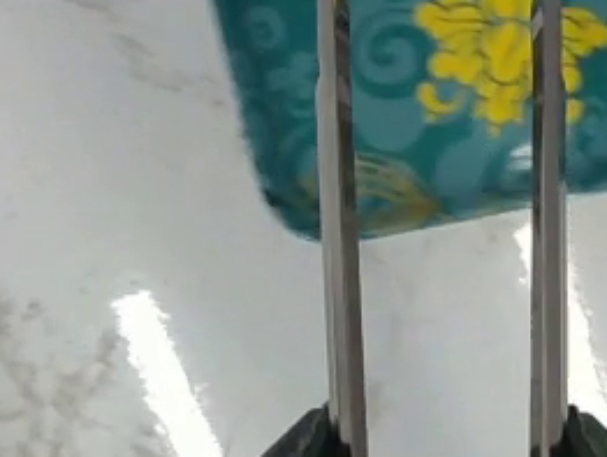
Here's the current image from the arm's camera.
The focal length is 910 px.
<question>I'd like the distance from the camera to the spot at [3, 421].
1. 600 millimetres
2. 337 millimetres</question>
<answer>2. 337 millimetres</answer>
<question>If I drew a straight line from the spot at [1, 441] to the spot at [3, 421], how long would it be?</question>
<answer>8 millimetres.</answer>
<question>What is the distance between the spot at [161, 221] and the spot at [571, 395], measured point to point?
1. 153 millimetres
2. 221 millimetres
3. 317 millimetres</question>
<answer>1. 153 millimetres</answer>
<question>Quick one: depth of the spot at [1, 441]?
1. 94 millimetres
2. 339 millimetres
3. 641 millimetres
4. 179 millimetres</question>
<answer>2. 339 millimetres</answer>
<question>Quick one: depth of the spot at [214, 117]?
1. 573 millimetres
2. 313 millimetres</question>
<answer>2. 313 millimetres</answer>
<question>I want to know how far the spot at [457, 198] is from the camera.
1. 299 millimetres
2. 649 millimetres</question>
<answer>1. 299 millimetres</answer>
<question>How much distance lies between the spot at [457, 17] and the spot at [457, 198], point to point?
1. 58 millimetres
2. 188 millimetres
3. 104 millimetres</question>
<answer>1. 58 millimetres</answer>
